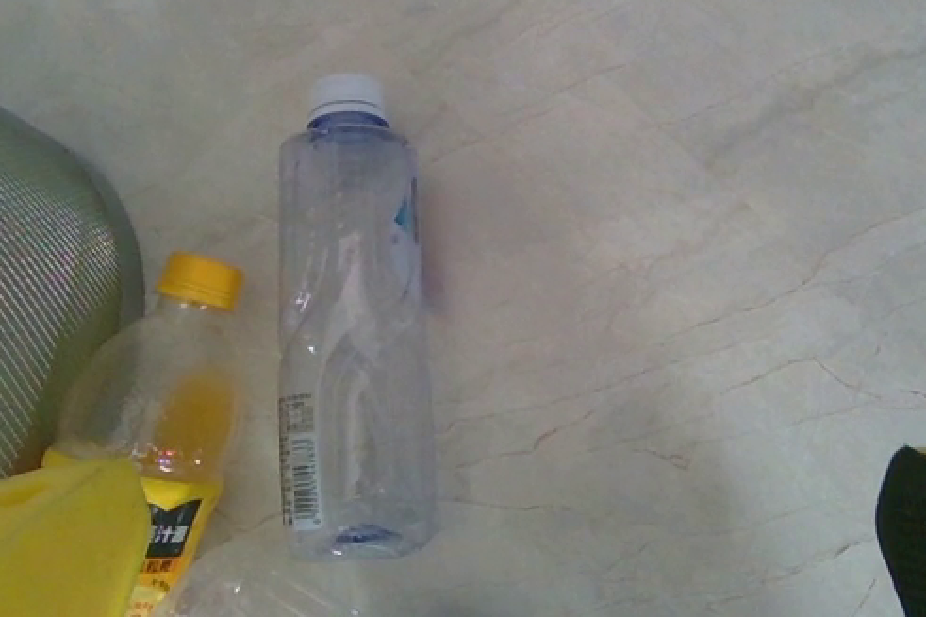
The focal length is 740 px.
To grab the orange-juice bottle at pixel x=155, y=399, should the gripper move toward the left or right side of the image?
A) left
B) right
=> A
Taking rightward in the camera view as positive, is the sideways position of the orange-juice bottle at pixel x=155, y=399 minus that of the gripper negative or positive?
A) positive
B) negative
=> B
